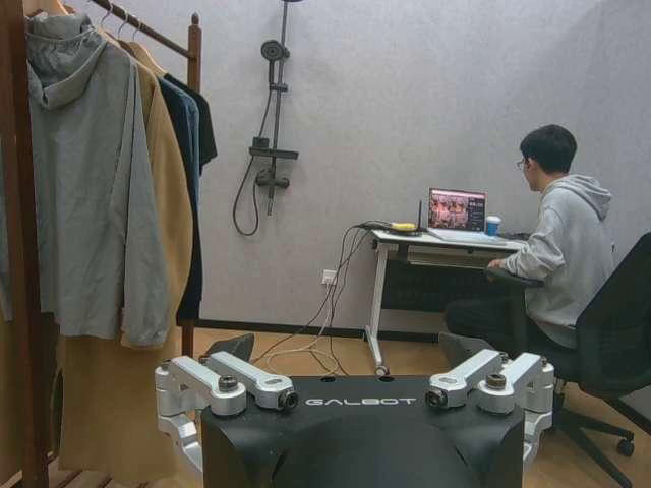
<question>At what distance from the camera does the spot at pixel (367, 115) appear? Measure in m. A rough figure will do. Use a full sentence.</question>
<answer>In camera coordinates, the spot at pixel (367, 115) has a depth of 2.33 meters.</answer>
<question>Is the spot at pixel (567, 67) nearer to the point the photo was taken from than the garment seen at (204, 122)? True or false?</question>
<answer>False</answer>
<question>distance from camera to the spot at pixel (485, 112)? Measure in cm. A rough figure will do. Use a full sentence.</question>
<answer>The distance from the camera to the spot at pixel (485, 112) is 237 centimeters.</answer>
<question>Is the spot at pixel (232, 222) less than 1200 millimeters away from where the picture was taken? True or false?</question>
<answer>False</answer>
